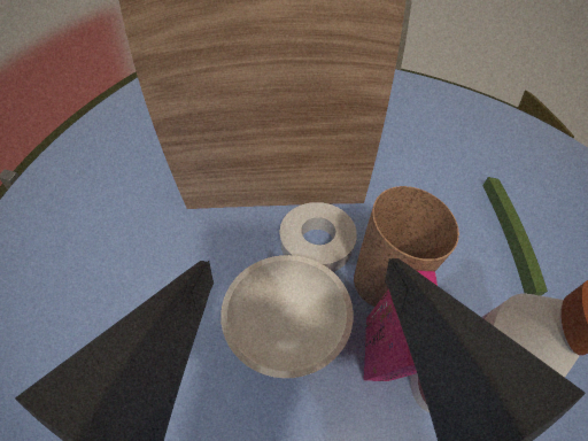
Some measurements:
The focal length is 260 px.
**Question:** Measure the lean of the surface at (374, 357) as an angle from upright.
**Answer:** ~0 deg

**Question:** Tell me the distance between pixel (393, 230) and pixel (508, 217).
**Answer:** ~18.9 cm

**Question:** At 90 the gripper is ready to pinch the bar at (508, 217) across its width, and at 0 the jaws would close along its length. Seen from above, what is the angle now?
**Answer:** ~83 deg

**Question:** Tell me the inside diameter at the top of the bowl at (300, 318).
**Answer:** ~8.4 cm

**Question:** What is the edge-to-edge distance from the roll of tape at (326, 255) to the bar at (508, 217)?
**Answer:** ~20.9 cm

